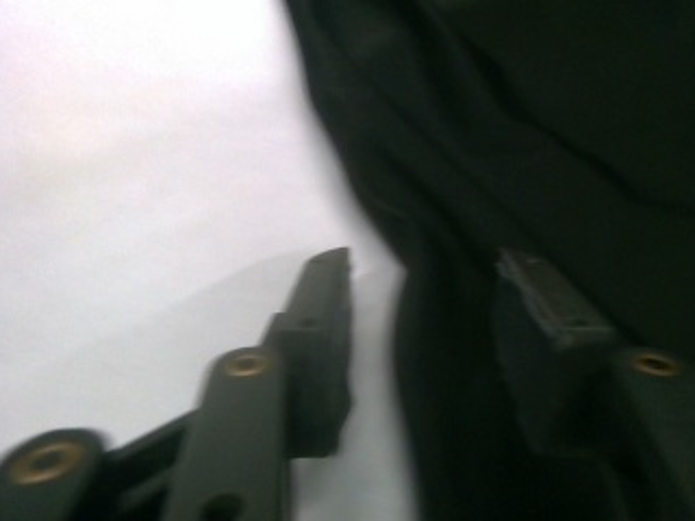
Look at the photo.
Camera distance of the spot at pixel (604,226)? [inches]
4.8 in.
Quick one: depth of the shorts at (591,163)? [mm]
132 mm.
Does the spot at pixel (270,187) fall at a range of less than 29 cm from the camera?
Yes.
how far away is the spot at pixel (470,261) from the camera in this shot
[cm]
10.4 cm.
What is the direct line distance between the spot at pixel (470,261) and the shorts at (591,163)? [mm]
59 mm.
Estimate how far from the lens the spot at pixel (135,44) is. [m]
0.143 m.
